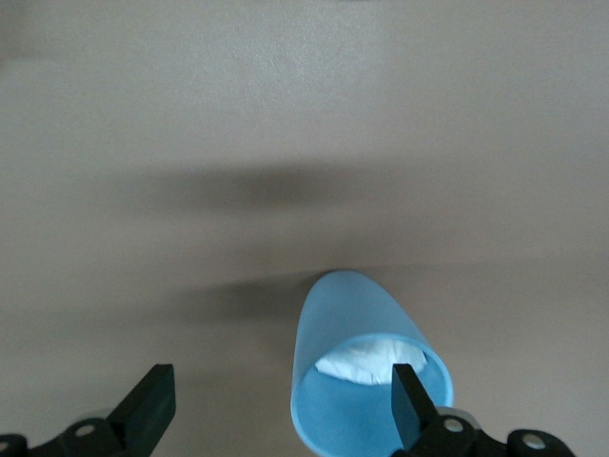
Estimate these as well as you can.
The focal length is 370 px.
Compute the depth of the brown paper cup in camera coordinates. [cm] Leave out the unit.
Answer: Brown paper cup not found
